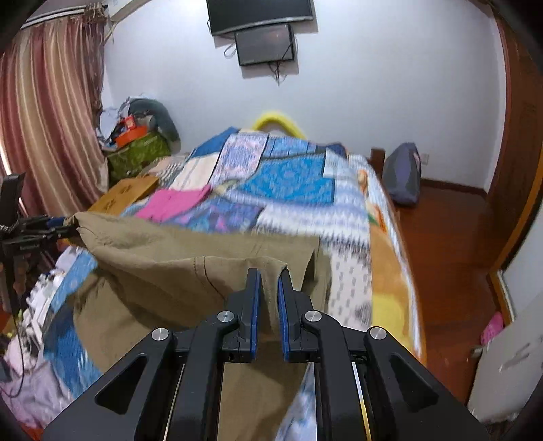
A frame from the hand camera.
Q1. Tell me: point (136, 365) or point (401, 293), which is nearer the camera? Format: JSON
A1. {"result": "point (136, 365)"}

Q2. Let me know the depth of point (133, 158). Give it in feet. Format: JSON
A2. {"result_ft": 4.6}

Q3. By how much does the camera's distance to point (204, 120) exceed its distance to point (247, 89) in feet? Format: JSON
A3. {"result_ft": 0.8}

Q4. What's the z-distance of point (151, 146) from the camera in feet? Format: JSON
A4. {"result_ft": 5.1}

Q5. How long would a straight line from point (405, 275) to point (401, 293) be in feet? Format: JSON
A5. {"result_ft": 0.3}

Q6. Tell me the distance between the camera and point (405, 275). Give it in feet. Format: JSON
A6. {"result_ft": 1.2}

